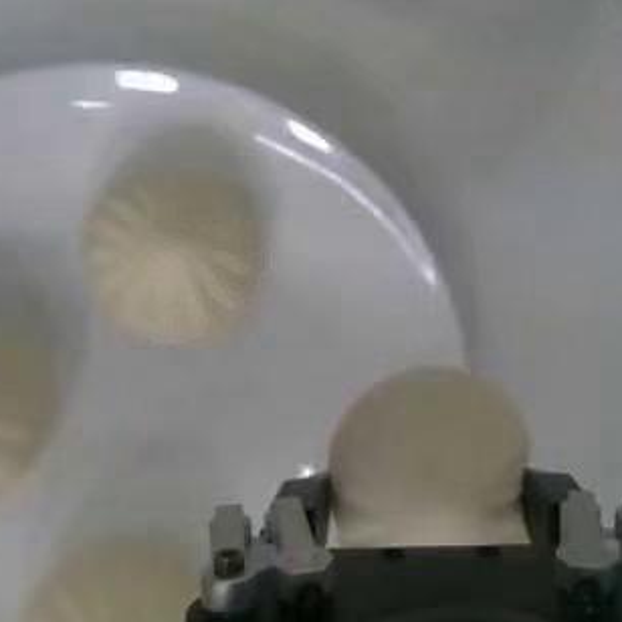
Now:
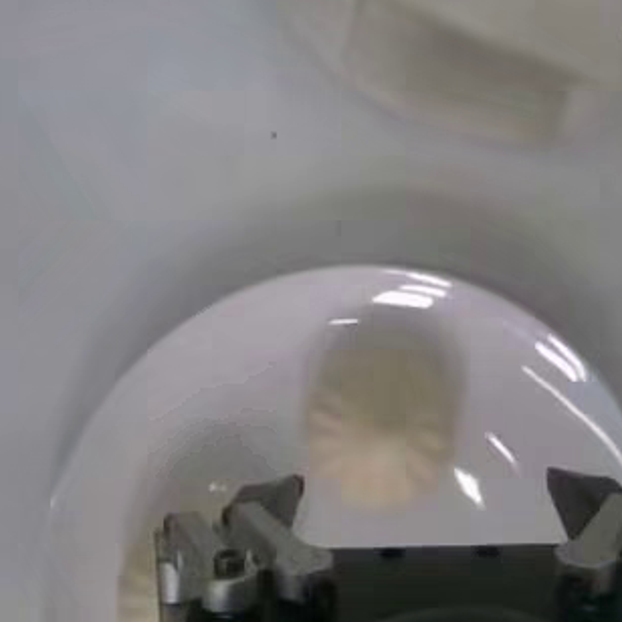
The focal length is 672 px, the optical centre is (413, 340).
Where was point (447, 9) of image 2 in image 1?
out of view
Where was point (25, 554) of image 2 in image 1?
out of view
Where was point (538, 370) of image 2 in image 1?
[353, 212]
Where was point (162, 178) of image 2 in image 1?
out of view
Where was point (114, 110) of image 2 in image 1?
out of view
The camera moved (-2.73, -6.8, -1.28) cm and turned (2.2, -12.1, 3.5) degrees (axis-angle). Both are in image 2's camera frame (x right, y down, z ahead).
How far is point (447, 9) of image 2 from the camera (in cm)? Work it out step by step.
In image 1: out of view, so can't triangulate
Depth ~ 17.8 cm
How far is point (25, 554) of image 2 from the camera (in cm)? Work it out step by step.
In image 1: out of view, so can't triangulate
Depth ~ 33.4 cm
